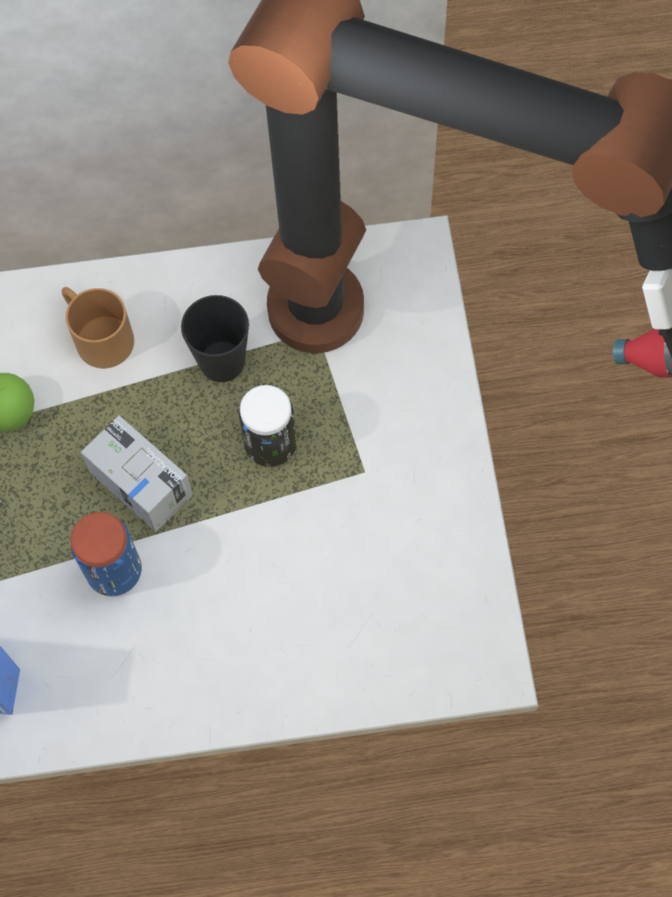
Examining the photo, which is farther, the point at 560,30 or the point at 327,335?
the point at 560,30

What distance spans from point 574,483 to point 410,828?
2.371 feet

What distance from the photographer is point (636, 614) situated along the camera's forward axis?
2879 millimetres

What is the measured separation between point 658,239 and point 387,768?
1.387 metres

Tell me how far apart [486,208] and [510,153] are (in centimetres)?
14.3

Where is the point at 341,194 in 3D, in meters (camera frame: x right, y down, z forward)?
(0.009, -0.394, 2.413)

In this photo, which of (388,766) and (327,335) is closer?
(327,335)

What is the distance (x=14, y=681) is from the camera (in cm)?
194.8

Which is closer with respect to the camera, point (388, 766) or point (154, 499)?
point (154, 499)

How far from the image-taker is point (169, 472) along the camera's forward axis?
6.525ft

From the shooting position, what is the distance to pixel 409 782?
2771 millimetres

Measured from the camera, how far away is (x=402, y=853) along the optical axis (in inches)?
107.30

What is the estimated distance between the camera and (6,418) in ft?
6.698

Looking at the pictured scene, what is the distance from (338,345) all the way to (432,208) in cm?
115.8

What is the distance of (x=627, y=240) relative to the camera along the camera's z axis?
3172mm

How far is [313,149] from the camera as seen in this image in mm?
1714

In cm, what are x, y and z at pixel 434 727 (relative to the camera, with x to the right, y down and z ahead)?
(17.7, 50.2, 280.7)
